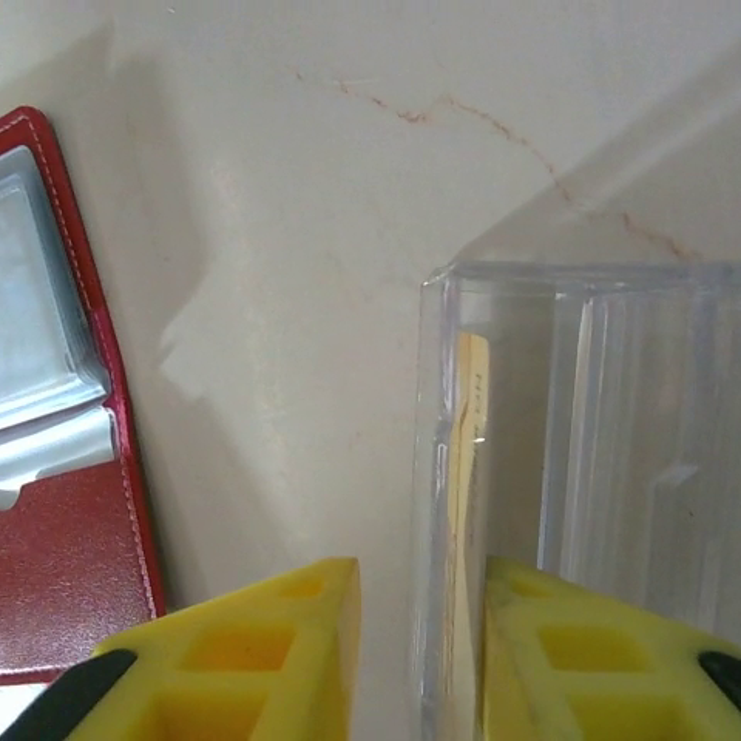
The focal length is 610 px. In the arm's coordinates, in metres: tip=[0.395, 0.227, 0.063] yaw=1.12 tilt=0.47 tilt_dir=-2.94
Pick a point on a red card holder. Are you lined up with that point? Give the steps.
Red card holder: pixel (28, 579)
Going straight down, the gripper lands at: (474, 501)
Gap right in the image ~ -0.133 m
Gap up in the image ~ -0.037 m
Image right, in the arm's axes = (cos(yaw), sin(yaw)) = (cos(1.12), sin(1.12)) = (0.436, 0.900)
Image up, in the arm's axes = (-sin(yaw), cos(yaw)) = (-0.900, 0.436)
Move = gap right * image right + gap up * image up = -0.133 * (0.436, 0.900) + (-0.037) * (-0.900, 0.436) = (-0.025, -0.136) m
Goal = tip + move = (0.395, 0.227) + (-0.025, -0.136) = (0.370, 0.091) m
Distance to move = sqrt((-0.025)**2 + (-0.136)**2) = 0.138 m
Lined up (within 0.02 m)? 0.138 >= 0.02, so no
